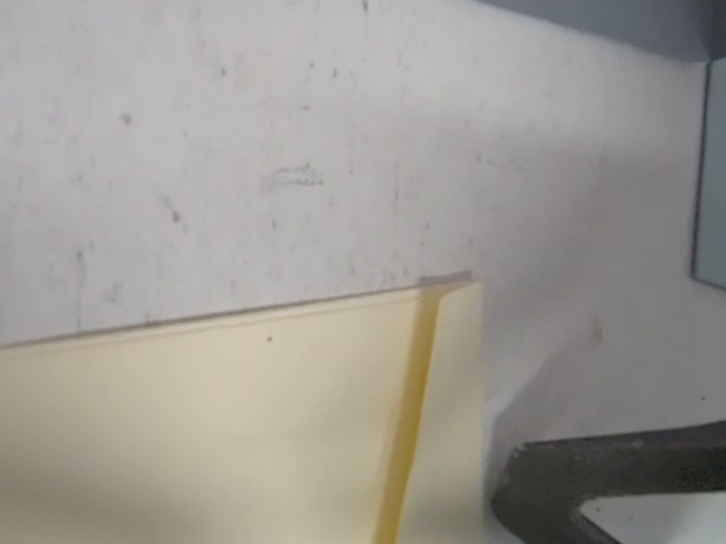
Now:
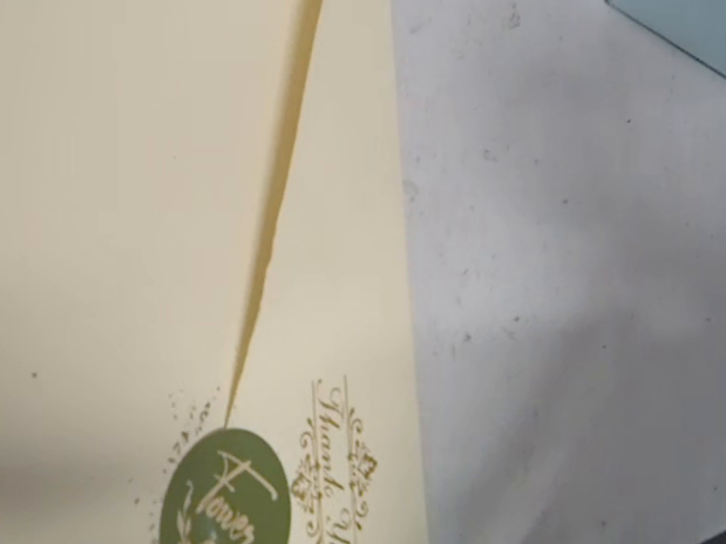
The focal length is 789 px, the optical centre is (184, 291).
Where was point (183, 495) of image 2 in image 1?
out of view
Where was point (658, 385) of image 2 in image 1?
out of view
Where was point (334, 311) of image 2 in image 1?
out of view
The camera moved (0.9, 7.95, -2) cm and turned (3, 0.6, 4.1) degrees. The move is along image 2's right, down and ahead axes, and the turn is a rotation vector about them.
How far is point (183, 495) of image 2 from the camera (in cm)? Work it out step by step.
In image 1: out of view, so can't triangulate
Depth by eye ≈ 13.4 cm
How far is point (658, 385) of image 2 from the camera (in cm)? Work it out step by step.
In image 1: out of view, so can't triangulate
Depth by eye ≈ 24.8 cm
